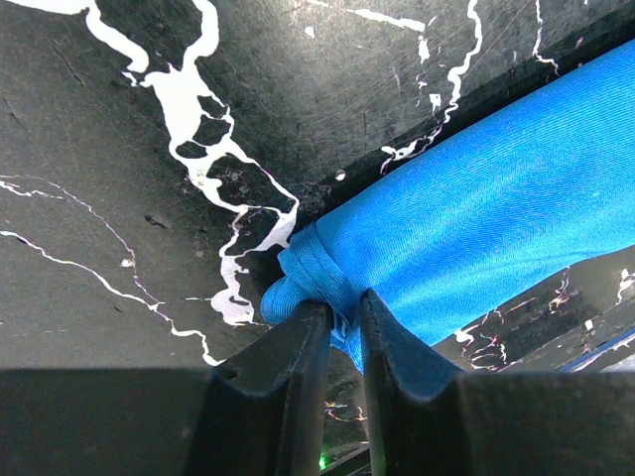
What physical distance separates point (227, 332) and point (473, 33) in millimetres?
118

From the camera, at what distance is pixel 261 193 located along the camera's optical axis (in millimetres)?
114

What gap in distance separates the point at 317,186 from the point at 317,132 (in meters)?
0.017

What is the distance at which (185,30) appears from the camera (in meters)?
0.083

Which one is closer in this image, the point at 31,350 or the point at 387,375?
the point at 387,375

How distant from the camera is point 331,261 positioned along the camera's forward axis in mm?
116

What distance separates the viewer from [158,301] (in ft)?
0.428

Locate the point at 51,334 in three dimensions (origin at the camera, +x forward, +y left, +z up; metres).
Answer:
(0.127, 0.076, -0.028)

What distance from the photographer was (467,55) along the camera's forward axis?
0.339 feet

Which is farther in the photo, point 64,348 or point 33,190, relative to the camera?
point 64,348

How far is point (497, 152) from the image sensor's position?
0.359 feet

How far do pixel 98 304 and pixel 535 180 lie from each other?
0.413 ft

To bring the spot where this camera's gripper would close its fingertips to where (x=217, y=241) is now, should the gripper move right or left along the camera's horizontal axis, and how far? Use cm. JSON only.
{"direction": "left", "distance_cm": 3.7}

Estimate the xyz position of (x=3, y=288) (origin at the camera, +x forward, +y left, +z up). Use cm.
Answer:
(11.1, 7.8, -1.2)

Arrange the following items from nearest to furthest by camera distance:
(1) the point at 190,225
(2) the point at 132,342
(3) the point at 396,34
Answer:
(3) the point at 396,34 < (1) the point at 190,225 < (2) the point at 132,342

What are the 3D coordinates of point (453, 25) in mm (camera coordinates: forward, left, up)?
(97, -32, 49)

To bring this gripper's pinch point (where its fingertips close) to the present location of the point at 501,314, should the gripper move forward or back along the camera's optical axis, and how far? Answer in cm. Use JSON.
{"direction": "forward", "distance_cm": 6.0}

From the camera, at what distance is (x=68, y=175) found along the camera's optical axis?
9.6 centimetres

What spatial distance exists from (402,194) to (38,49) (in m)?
0.083

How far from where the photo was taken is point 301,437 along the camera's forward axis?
0.250 ft

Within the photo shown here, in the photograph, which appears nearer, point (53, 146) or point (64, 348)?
point (53, 146)

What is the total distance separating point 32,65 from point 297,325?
7.4 centimetres

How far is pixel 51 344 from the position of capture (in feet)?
0.425

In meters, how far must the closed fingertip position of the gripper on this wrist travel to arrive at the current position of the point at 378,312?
0.036

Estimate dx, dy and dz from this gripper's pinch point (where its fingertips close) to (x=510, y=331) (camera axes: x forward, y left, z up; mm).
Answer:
(79, -97, -32)

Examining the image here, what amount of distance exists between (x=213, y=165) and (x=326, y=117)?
0.029 metres

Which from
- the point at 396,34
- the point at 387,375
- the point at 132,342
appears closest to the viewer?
the point at 387,375
